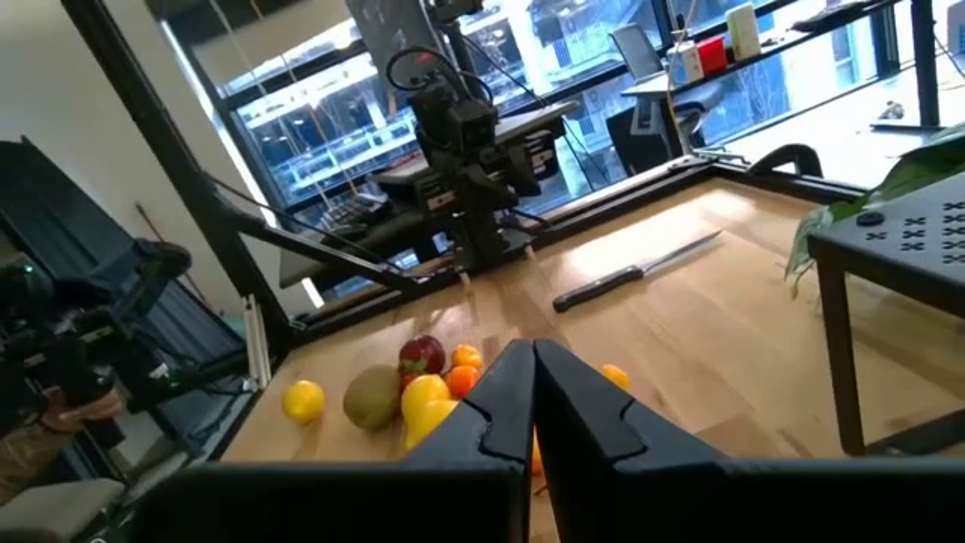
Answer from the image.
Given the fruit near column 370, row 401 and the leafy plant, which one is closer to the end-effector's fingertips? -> leafy plant
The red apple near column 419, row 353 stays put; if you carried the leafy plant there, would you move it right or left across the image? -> left
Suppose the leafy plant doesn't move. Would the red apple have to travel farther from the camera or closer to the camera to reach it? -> closer
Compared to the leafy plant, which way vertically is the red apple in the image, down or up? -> down
